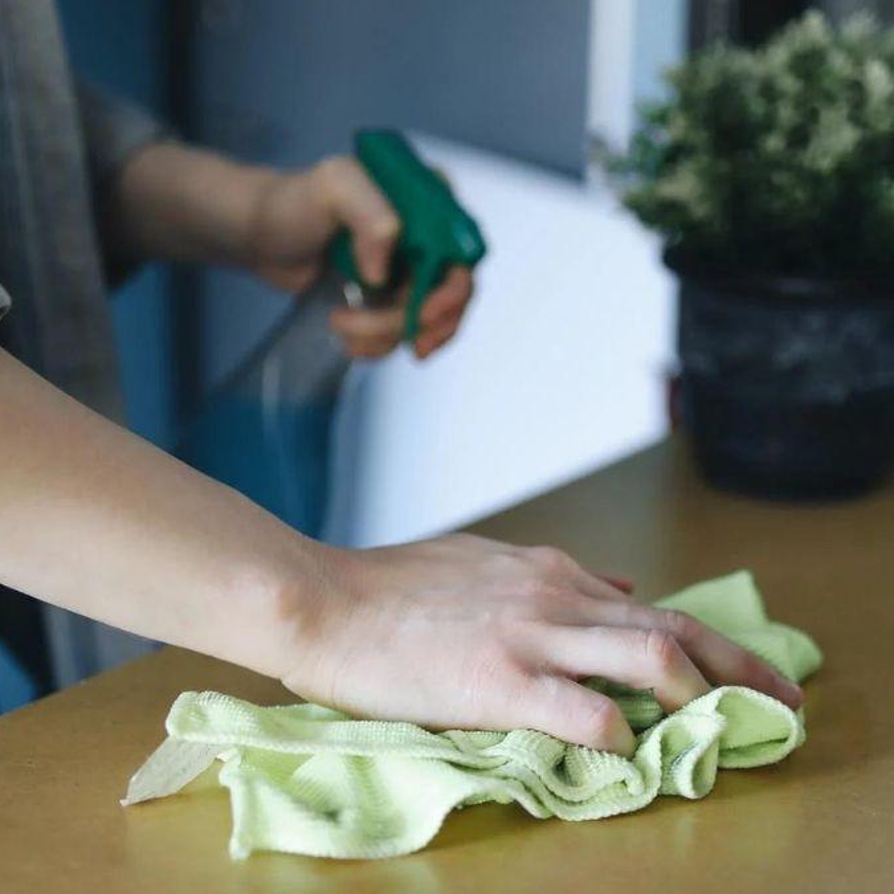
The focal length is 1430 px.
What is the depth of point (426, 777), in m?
0.573
